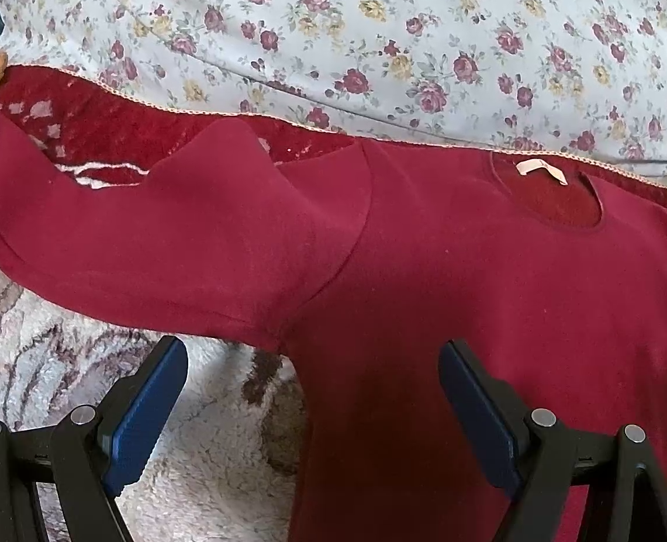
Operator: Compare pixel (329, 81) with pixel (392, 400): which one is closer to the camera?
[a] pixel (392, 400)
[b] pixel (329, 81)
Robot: [a]
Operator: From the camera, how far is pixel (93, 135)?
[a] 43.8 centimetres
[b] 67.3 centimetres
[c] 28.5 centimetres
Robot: [c]
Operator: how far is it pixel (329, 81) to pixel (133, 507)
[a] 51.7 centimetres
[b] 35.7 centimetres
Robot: [b]
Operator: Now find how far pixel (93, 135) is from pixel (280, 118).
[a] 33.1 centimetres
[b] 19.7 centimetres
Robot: [b]
